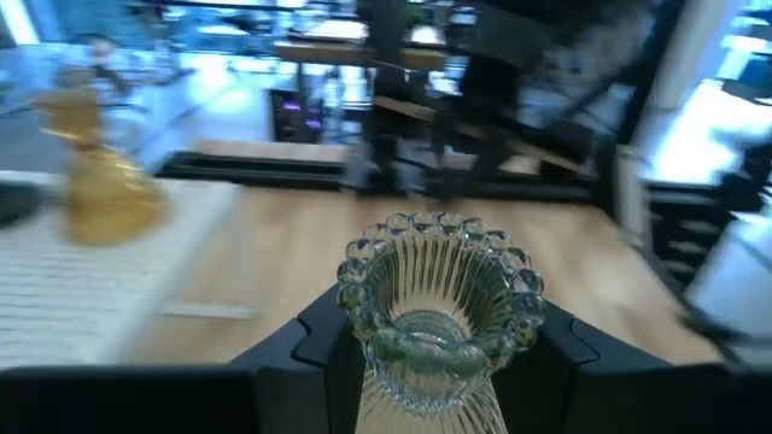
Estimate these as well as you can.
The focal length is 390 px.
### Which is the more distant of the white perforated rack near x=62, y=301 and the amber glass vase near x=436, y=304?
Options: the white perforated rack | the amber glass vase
the white perforated rack

